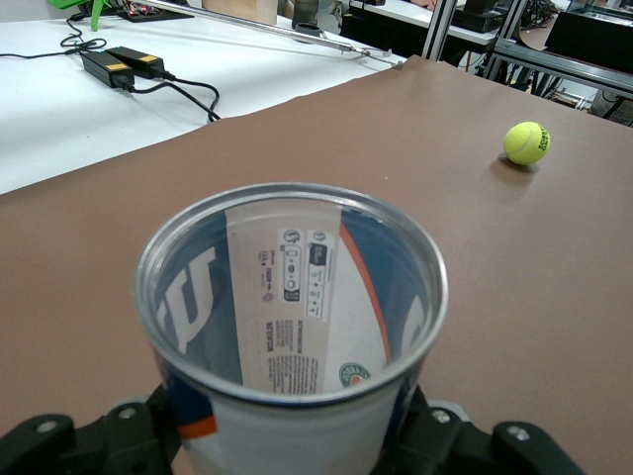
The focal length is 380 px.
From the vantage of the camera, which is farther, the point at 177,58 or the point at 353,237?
the point at 177,58

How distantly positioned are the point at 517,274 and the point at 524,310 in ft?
0.175

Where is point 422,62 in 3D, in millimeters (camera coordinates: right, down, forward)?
(283, -490, 1045)

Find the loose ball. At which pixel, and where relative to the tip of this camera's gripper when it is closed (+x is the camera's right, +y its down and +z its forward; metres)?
(527,142), offset (0.338, -0.218, 0.435)

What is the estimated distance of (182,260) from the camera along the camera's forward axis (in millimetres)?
130

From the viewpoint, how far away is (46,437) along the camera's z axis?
0.097m

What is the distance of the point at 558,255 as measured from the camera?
1.518 feet

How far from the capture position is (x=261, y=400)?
0.275 ft

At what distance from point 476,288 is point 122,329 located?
338 mm

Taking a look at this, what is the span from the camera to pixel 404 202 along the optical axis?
19.97 inches

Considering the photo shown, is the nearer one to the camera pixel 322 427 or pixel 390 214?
pixel 322 427

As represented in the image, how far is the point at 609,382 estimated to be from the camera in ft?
1.095

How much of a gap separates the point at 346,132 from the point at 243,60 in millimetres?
394

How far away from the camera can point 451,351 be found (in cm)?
33.6

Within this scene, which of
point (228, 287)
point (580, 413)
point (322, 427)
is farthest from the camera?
point (580, 413)

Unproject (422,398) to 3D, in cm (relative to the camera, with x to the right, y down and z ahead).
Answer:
(3.4, 5.1, 12.4)

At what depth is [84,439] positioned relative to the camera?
105 millimetres
